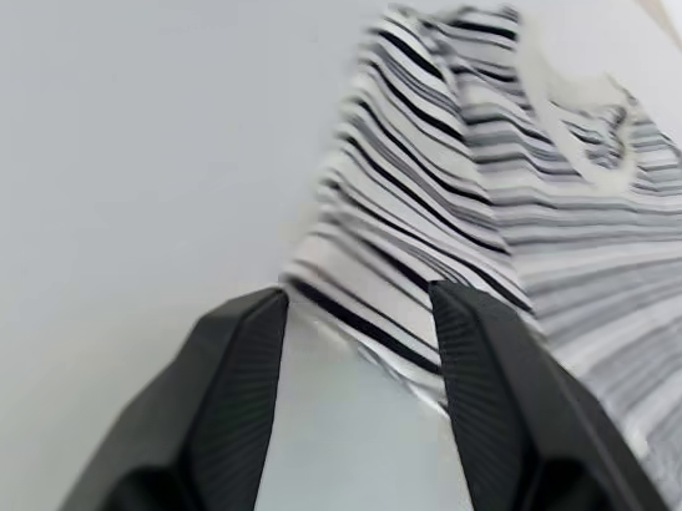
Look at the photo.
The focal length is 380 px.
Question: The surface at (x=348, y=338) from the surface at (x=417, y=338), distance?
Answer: About 2.4cm.

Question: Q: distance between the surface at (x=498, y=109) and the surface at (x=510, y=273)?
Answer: Close to 8.2cm.

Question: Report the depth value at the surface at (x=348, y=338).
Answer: It's roughly 10.8cm from the lens.

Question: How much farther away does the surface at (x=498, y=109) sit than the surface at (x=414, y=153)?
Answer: Estimated 3.8cm.

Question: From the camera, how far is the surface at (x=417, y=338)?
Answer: Roughly 11.8cm from the viewpoint.

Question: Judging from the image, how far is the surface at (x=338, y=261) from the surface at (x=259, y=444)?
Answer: 5.6cm or so.

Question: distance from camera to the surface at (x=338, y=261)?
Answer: It's roughly 11.3cm from the lens.

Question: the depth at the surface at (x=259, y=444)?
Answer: Its depth is about 7.3cm.

